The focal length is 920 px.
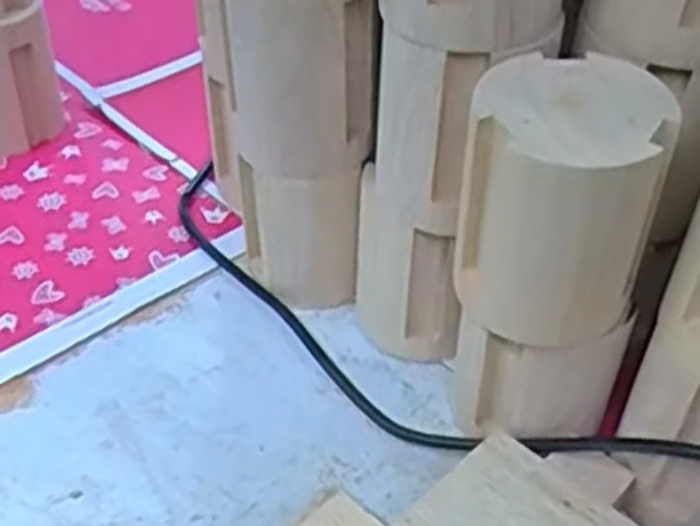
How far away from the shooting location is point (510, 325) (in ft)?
1.34

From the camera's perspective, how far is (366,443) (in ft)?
1.57

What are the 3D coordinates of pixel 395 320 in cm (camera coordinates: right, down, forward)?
(2.5, 3.2, 51.4)

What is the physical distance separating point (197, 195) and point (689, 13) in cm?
36.4

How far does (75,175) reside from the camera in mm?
652

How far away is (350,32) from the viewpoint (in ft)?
1.47

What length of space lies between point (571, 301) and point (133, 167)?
38.3cm

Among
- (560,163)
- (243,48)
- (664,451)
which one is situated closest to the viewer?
(560,163)

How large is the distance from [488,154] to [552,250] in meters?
0.05

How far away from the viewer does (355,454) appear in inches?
18.68

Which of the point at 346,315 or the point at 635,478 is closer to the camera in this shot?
the point at 635,478

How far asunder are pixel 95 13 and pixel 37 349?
1.495 feet

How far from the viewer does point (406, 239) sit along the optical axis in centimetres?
47.3

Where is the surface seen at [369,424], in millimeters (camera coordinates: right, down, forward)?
(11, 86, 490)

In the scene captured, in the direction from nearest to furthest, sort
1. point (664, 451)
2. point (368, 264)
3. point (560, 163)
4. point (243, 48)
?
point (560, 163) → point (664, 451) → point (243, 48) → point (368, 264)

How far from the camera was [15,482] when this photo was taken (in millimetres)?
452

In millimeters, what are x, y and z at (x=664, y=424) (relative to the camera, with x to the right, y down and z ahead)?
(138, 71, 407)

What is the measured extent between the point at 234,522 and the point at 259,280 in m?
0.17

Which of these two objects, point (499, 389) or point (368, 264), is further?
point (368, 264)

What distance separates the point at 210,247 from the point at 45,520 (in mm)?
212

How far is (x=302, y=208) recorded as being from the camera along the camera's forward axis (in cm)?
50.8

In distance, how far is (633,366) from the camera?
43.8 cm

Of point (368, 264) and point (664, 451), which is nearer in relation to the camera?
point (664, 451)
